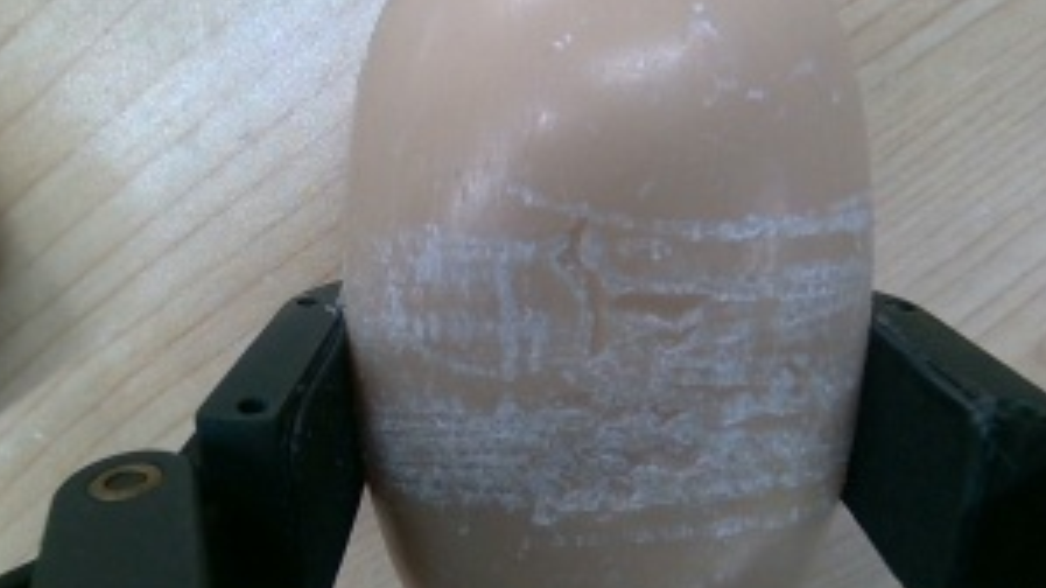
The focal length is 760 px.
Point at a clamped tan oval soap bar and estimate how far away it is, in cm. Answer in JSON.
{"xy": [606, 281], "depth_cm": 7.1}
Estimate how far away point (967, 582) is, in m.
0.072
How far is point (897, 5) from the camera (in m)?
0.105
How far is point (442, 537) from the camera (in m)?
0.080
